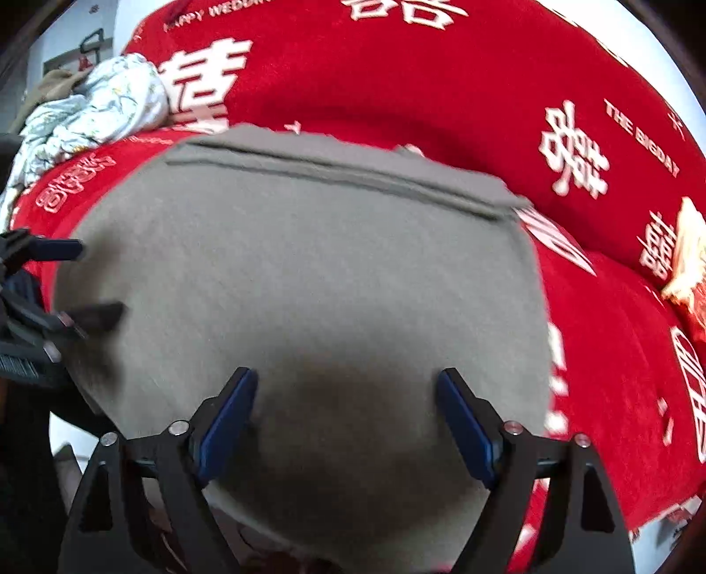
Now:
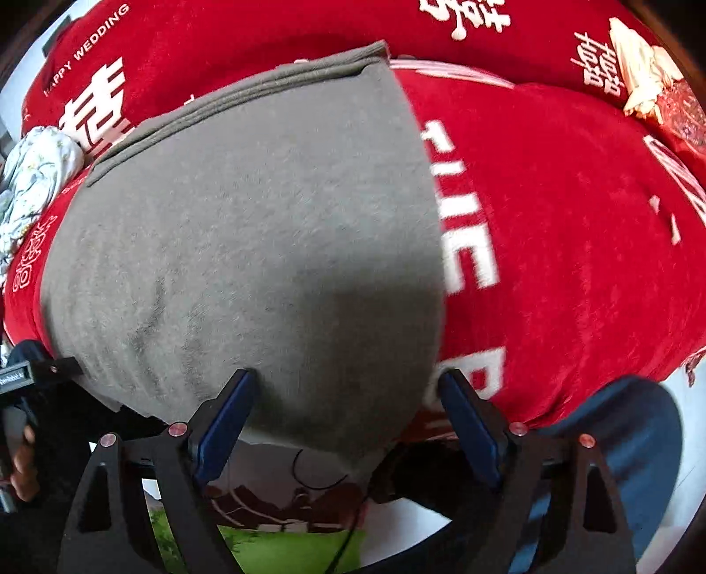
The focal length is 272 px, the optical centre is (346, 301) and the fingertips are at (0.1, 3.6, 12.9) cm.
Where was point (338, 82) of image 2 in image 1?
[479, 222]
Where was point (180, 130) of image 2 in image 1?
[309, 179]
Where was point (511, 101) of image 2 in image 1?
[592, 290]
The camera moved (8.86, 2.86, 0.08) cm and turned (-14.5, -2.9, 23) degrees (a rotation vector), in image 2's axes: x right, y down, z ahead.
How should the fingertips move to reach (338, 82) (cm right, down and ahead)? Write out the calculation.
Same point in image 1: (479, 222)
Lens distortion: too large to triangulate
Depth by eye: about 17.2 cm
Right of the camera: about -0.7 cm
Down from the camera: about -18.2 cm
Offset = (right, down, depth) - fingertips = (-0.7, -18.2, 17.2) - (0.1, 3.6, 12.9) = (-0.8, -21.8, 4.3) cm
Between the fingers? no
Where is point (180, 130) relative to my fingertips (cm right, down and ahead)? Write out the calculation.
Same point in image 1: (309, 179)
Lens distortion: too large to triangulate
Depth by eye: about 18.8 cm
Right of the camera: about -16.1 cm
Down from the camera: about -16.6 cm
Offset = (right, down, depth) - fingertips = (-16.1, -16.6, 18.8) - (0.1, 3.6, 12.9) = (-16.2, -20.2, 5.9) cm
Between the fingers? no
